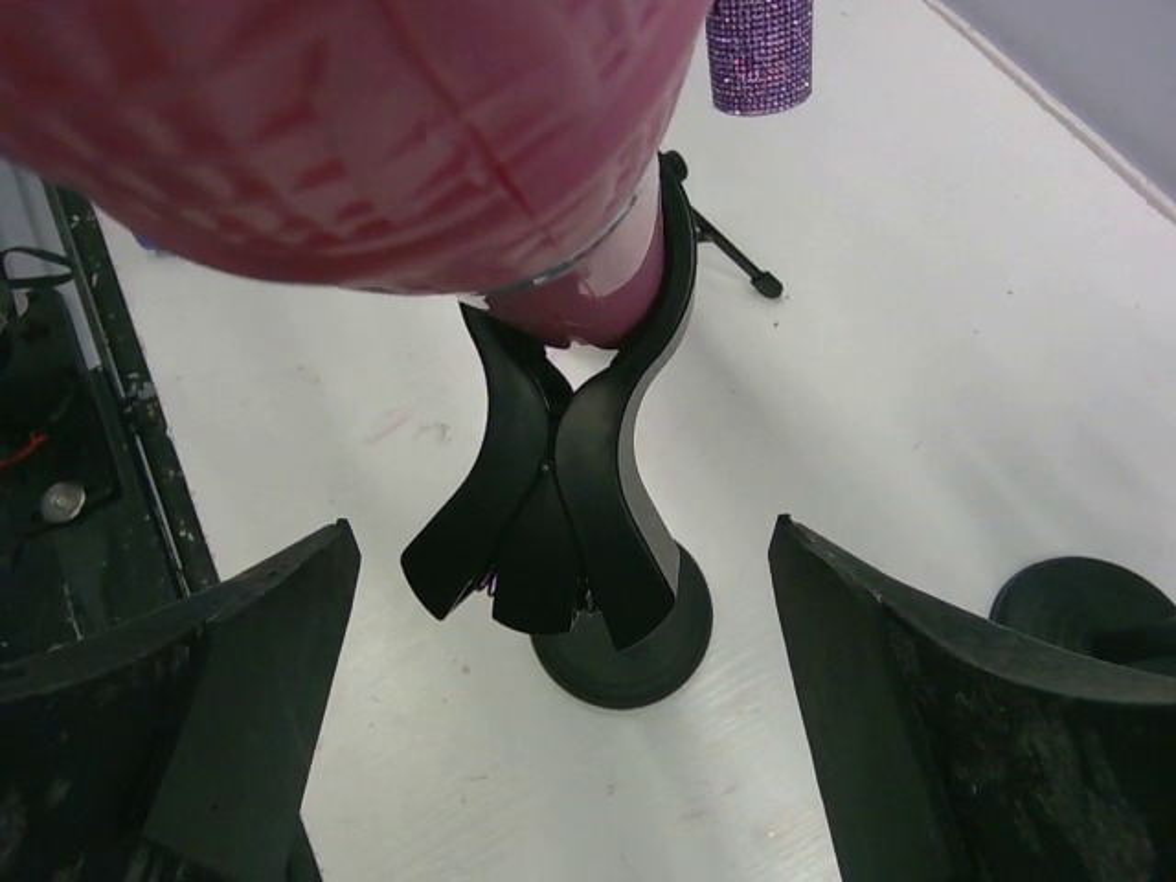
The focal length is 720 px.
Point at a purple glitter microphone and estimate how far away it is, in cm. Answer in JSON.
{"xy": [757, 37], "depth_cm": 24.3}
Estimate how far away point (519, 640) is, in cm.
43.6
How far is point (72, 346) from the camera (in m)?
0.53
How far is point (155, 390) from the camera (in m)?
0.52
